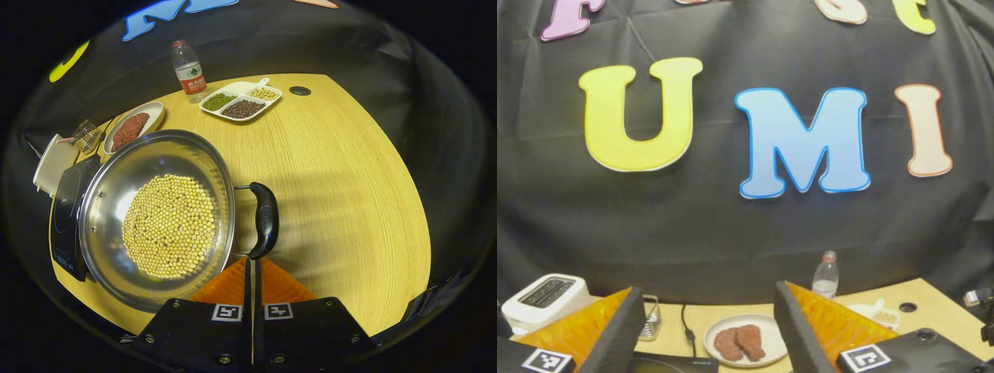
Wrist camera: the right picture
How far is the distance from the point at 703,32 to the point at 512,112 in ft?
2.168

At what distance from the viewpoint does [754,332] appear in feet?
1.964

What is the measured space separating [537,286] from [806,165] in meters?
0.775

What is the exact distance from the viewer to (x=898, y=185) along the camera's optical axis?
28.69 inches

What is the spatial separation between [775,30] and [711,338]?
3.091ft

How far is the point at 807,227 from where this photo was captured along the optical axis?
28.89 inches

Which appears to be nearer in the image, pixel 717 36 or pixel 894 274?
pixel 717 36

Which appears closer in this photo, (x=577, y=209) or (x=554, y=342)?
(x=554, y=342)

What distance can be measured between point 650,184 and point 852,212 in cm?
55.7

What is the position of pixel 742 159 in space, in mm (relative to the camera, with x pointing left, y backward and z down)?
(6, -701, -78)

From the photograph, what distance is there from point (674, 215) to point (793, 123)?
1.365 ft

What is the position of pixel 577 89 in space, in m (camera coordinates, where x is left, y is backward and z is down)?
(0.467, -0.634, -0.309)

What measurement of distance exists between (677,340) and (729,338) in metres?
0.129

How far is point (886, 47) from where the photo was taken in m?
0.692

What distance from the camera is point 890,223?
0.742m

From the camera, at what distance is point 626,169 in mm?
677

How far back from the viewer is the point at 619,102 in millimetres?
651

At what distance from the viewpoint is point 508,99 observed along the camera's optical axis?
1.974 ft

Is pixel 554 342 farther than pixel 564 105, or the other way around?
pixel 564 105

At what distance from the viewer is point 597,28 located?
2.050 feet

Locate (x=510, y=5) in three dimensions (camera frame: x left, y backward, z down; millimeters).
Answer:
(905, -553, -817)
